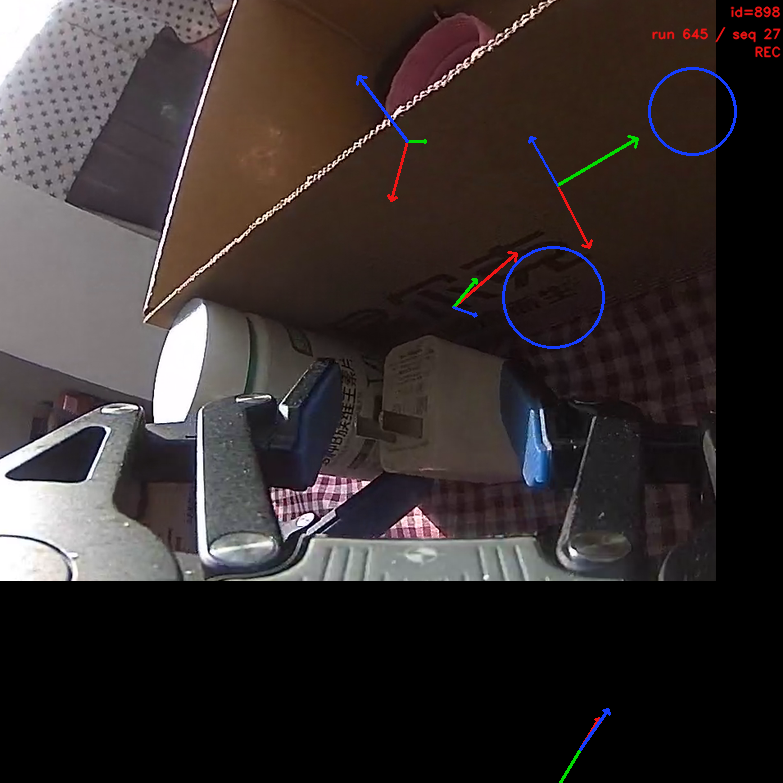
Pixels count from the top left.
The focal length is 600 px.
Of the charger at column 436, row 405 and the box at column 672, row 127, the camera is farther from the charger.
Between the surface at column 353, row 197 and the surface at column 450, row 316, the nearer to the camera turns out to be the surface at column 353, row 197.
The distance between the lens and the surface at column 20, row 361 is 0.845 m.
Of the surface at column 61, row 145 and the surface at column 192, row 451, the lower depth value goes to the surface at column 192, row 451.
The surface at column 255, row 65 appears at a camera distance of 0.296 m.
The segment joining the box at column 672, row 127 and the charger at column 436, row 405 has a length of 0.102 m.
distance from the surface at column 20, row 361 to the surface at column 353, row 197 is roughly 0.892 m
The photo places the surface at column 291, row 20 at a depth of 0.319 m.
